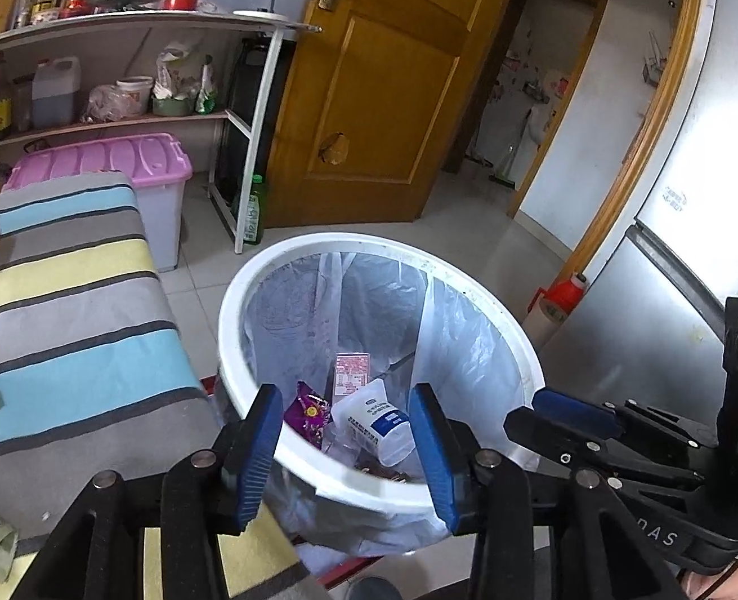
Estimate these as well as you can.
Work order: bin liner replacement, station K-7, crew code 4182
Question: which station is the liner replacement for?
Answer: The liner replacement is for station K-7.

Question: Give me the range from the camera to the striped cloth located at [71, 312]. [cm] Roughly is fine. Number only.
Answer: 16

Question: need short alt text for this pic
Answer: Gripper over a lined trash bin indoors

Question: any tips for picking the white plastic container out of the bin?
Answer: Grip it lightly by its sides and lift straight up so you don't snag the thin liner.

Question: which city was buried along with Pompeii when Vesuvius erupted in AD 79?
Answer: Herculaneum was also buried in that eruption.

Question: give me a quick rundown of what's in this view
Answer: A lined bin with a white rim sits in the middle, holding a few bits of packaging, with black gripper jaws with blue pads in front of it. A striped cloth surface is on the left, with a pink-lidded storage box and a cluttered shelf behind it. There's a wooden door at the back and a silver fridge-like surface on the right.

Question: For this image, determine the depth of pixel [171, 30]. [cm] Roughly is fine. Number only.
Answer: 73

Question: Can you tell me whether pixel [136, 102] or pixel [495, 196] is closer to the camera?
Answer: pixel [136, 102]

